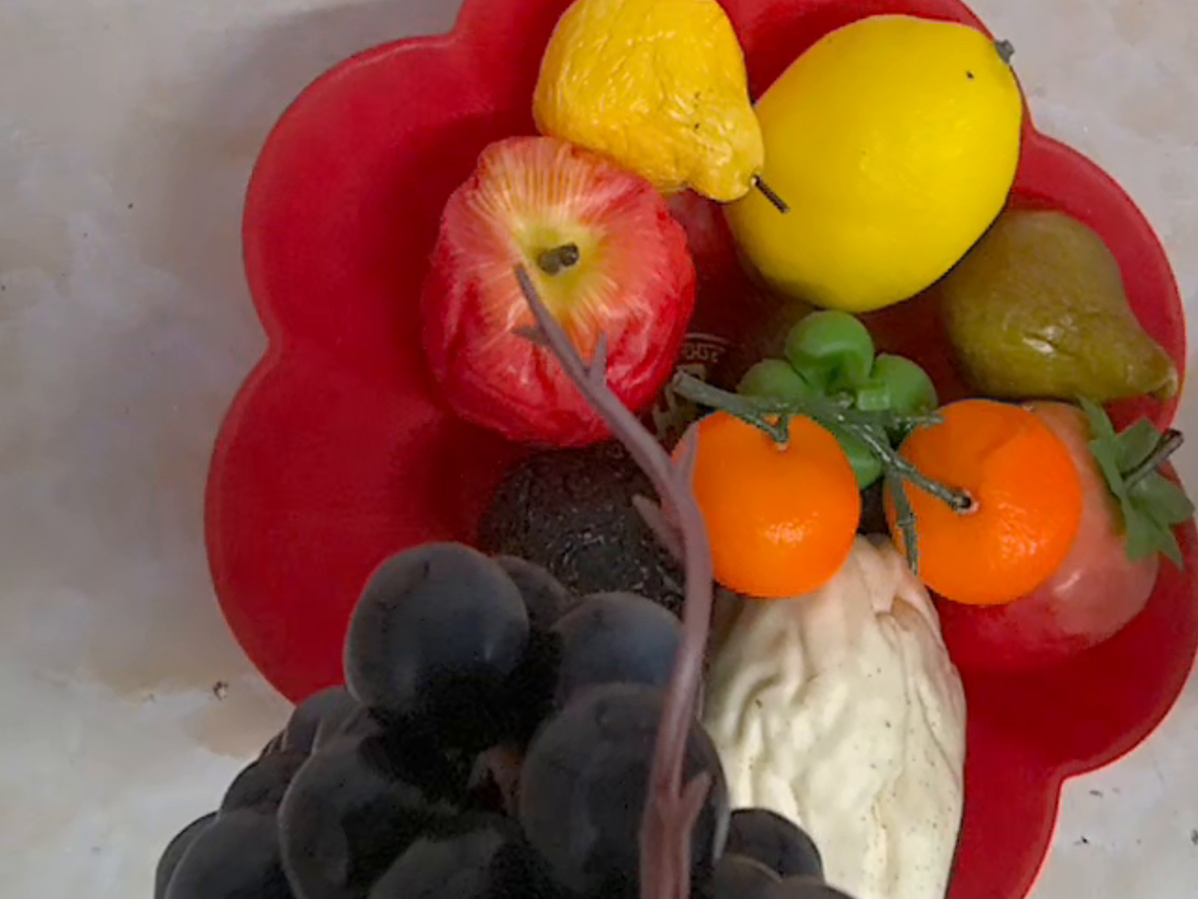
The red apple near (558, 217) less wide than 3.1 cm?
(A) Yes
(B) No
B
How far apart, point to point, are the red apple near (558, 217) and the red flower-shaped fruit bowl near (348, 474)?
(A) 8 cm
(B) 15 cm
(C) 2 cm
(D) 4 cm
A
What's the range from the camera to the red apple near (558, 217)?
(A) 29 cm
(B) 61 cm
A
